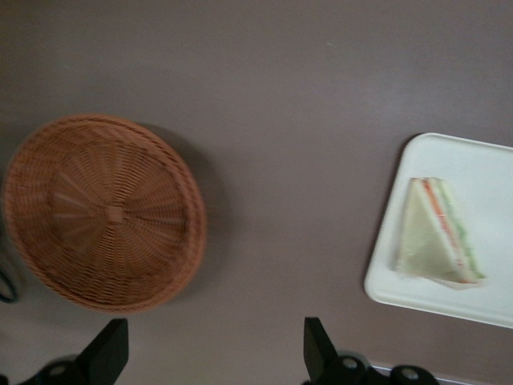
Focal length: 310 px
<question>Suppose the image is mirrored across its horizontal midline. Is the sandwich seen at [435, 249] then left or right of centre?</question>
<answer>right</answer>
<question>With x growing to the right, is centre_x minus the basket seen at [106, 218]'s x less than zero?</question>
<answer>no</answer>
